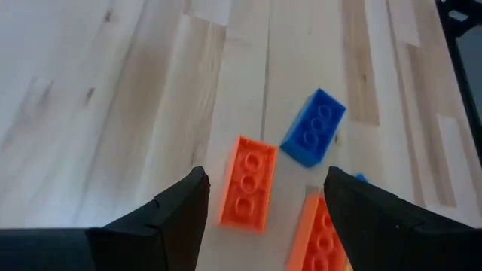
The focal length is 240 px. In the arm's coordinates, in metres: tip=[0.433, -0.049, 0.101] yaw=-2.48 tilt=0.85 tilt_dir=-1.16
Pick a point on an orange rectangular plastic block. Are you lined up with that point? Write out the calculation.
Orange rectangular plastic block: at (247, 181)
Spot straight below the gripper: (232, 207)
Offset right in the picture ~ 0.011 m
Offset up in the picture ~ 0.018 m
Picture right, in the arm's axes = (cos(yaw), sin(yaw)) = (cos(-2.48), sin(-2.48)) = (-0.789, -0.614)
Picture up, in the arm's axes = (-sin(yaw), cos(yaw)) = (0.614, -0.789)
Move = offset right * picture right + offset up * picture up = 0.011 * (-0.789, -0.614) + 0.018 * (0.614, -0.789) = (0.002, -0.021) m
New position = tip + move = (0.433, -0.049) + (0.002, -0.021) = (0.435, -0.070) m
Distance to move = sqrt(0.002**2 + (-0.021)**2) = 0.021 m
Lined up (within 0.02 m)? 0.021 >= 0.02, so no
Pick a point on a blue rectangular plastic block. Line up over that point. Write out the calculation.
Blue rectangular plastic block: at (314, 126)
Spot straight below the gripper: (232, 207)
Offset right in the picture ~ 0.072 m
Offset up in the picture ~ 0.072 m
Picture right, in the arm's axes = (cos(yaw), sin(yaw)) = (cos(-2.48), sin(-2.48)) = (-0.789, -0.614)
Picture up, in the arm's axes = (-sin(yaw), cos(yaw)) = (0.614, -0.789)
Move = offset right * picture right + offset up * picture up = 0.072 * (-0.789, -0.614) + 0.072 * (0.614, -0.789) = (-0.013, -0.101) m
New position = tip + move = (0.433, -0.049) + (-0.013, -0.101) = (0.420, -0.150) m
Distance to move = sqrt((-0.013)**2 + (-0.101)**2) = 0.102 m
Lined up before the move (within 0.02 m)? 0.102 >= 0.02, so no
